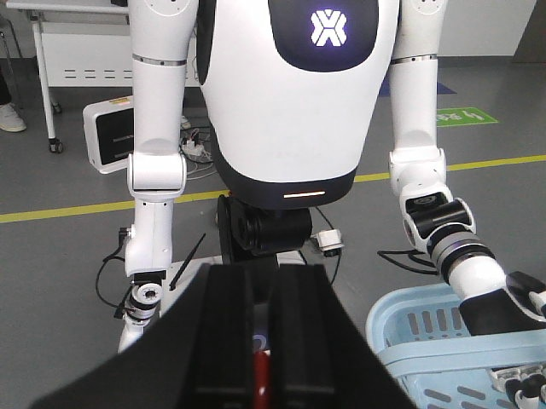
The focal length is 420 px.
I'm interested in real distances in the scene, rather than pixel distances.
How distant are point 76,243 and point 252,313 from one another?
1.818m

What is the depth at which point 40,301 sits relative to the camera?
58.61 inches

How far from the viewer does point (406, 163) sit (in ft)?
2.496

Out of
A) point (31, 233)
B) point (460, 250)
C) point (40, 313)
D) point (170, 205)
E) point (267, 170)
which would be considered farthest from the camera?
point (31, 233)

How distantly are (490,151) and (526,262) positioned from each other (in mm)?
1094

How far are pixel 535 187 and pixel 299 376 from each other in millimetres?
2838

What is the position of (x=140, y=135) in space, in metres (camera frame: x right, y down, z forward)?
(-0.196, -0.081, 0.676)

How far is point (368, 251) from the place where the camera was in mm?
1862

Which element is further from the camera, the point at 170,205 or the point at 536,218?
the point at 536,218

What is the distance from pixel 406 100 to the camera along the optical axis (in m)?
0.744

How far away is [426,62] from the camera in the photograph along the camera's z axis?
2.357 feet

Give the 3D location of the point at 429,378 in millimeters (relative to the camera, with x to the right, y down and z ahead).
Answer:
(145, 167, 365)

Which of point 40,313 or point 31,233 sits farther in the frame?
point 31,233

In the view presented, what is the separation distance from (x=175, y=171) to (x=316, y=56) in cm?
30.3

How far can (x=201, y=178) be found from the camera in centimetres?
223.0

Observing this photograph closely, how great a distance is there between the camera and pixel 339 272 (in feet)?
5.735

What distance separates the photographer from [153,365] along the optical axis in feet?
0.247

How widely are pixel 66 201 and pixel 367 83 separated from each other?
1.710 m

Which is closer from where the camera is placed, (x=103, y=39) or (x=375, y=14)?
(x=375, y=14)

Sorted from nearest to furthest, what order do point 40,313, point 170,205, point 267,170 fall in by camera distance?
point 267,170, point 170,205, point 40,313

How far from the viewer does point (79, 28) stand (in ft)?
6.954

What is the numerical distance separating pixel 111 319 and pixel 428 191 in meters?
1.179

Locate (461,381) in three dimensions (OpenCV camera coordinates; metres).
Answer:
(0.176, 0.173, 0.373)
